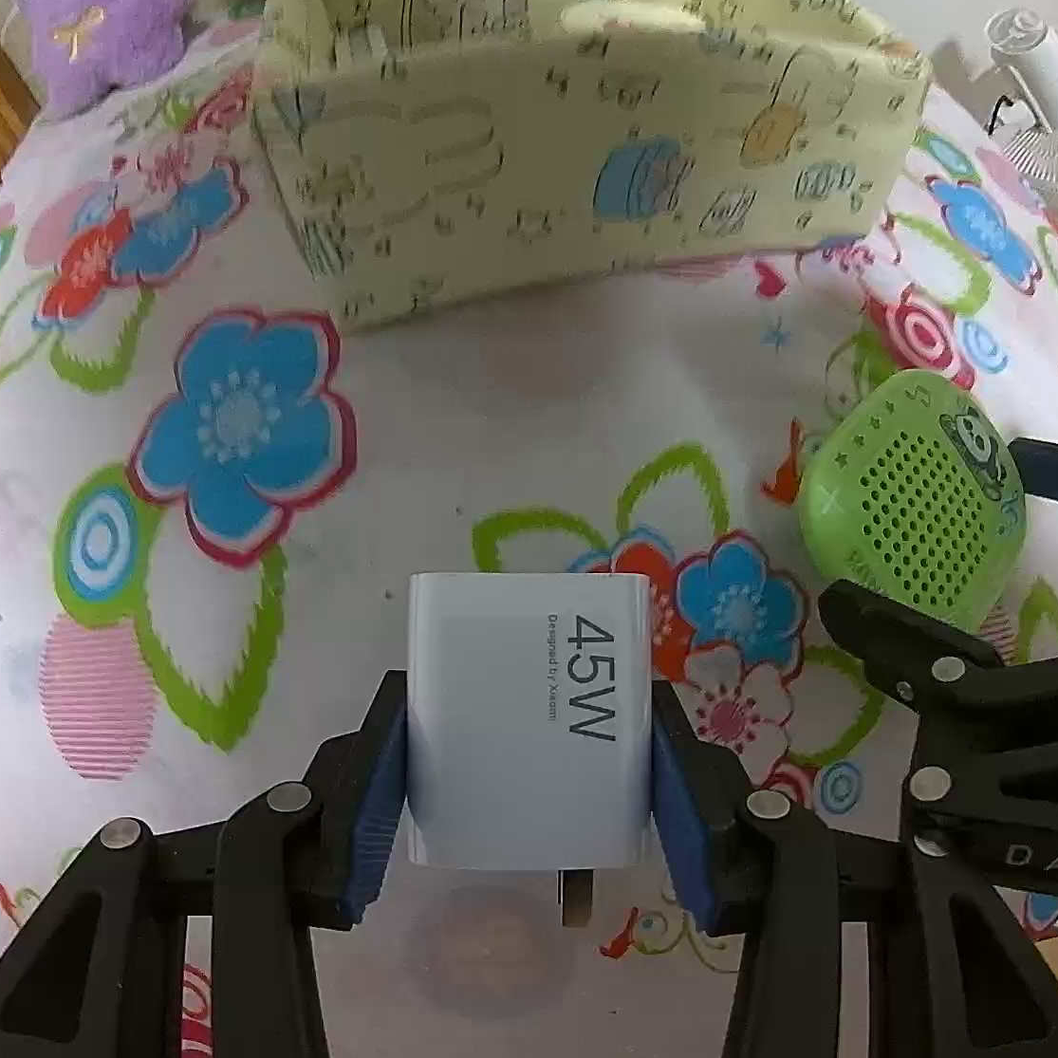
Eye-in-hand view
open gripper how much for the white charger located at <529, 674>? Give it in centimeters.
approx. 4.3 cm
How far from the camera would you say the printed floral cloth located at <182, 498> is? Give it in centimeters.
approx. 16.6 cm
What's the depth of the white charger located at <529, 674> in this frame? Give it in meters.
approx. 0.100 m
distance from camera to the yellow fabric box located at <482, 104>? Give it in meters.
approx. 0.105 m
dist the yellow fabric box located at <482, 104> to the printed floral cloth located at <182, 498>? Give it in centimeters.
approx. 14.6 cm
